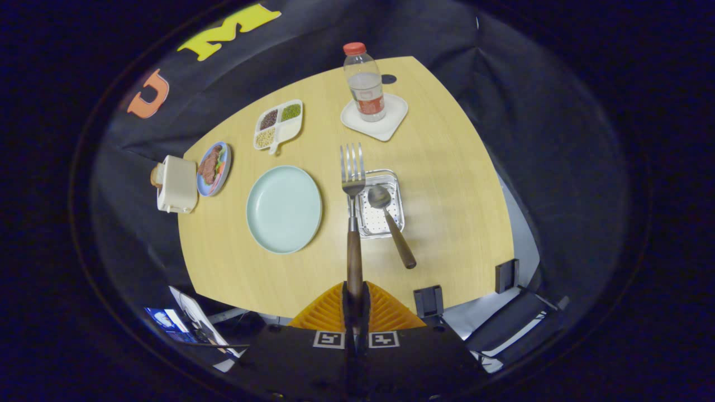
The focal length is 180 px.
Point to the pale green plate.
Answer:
(284, 207)

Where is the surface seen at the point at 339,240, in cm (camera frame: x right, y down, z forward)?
(-4.5, 8.0, 33.9)

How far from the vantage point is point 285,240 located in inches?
14.06

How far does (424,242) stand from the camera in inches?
11.95

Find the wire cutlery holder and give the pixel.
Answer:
[372, 220]

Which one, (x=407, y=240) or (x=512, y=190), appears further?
(x=512, y=190)

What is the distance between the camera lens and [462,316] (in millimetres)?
736

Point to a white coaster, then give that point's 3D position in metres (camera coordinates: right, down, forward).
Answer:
[376, 119], at (0.030, -0.213, 0.350)

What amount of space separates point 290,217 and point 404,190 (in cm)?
24.4

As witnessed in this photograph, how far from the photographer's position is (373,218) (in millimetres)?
324

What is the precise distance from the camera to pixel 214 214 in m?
0.432

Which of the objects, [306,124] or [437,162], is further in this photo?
[306,124]

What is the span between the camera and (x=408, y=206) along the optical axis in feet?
1.058

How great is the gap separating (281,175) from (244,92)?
0.522 metres

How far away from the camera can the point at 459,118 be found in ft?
1.084

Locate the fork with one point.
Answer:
[353,184]

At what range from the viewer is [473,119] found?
65.5 cm

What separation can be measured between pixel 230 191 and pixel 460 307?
126.1cm

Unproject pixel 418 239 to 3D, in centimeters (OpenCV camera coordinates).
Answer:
(10.0, 7.2, 30.7)

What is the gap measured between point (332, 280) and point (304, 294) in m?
0.084

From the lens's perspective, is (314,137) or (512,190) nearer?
(314,137)

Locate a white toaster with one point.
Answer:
(176, 184)

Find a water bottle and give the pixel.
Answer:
(366,83)
